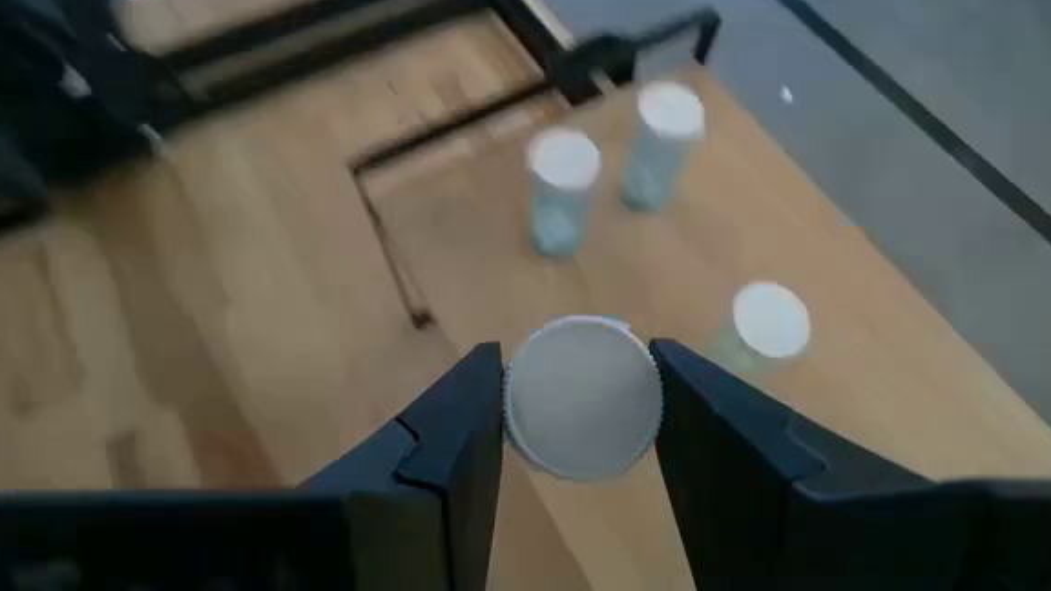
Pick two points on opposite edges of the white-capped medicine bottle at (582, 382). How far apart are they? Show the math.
Physical size ≈ 2.6 cm
Opposite edges: (582, 316), (582, 480)
Apparent size = 480 - 316 = 164 px
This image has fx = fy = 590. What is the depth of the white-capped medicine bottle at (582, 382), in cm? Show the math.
Distance from the camera = focal length · physical size / apparent size = 590 · 2.6 / 164 = 9.4 cm
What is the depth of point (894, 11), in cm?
173.4
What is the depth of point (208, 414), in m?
0.374
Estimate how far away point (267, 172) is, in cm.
45.8
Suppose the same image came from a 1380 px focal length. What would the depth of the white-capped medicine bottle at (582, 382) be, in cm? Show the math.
Distance from the camera = focal length · physical size / apparent size = 1380 · 2.6 / 164 = 21.9 cm
